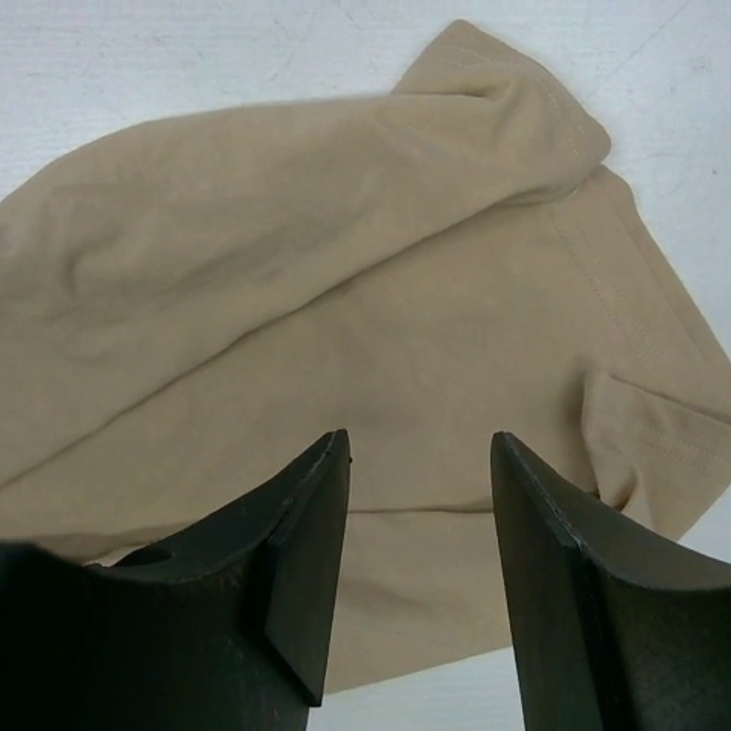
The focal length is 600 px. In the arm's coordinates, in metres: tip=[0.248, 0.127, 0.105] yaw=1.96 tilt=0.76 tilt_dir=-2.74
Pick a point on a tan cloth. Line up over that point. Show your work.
Tan cloth: at (157, 320)
Spot straight below the gripper: (425, 391)
Offset right in the image ≈ -0.107 m
Offset up in the image ≈ 0.029 m
Image right, in the arm's axes = (cos(yaw), sin(yaw)) = (cos(1.96), sin(1.96)) = (-0.379, 0.925)
Image up, in the arm's axes = (-sin(yaw), cos(yaw)) = (-0.925, -0.379)
Move = offset right × image right + offset up × image up = -0.107 × (-0.379, 0.925) + 0.029 × (-0.925, -0.379) = (0.014, -0.110) m
Target = tip + move = (0.248, 0.127) + (0.014, -0.110) = (0.262, 0.017) m
Distance to move = √(0.014² + (-0.110)²) = 0.111 m
Lined up to begin with (within 0.02 m)? 0.111 ≥ 0.02, so no
